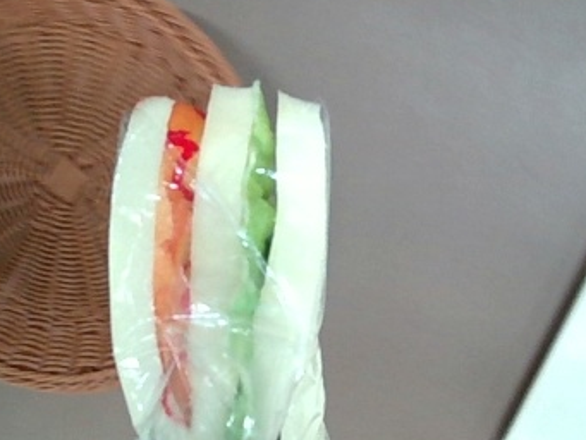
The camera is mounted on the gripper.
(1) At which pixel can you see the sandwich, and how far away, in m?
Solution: (215, 275), 0.13 metres
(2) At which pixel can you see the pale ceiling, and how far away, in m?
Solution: no pale ceiling in view
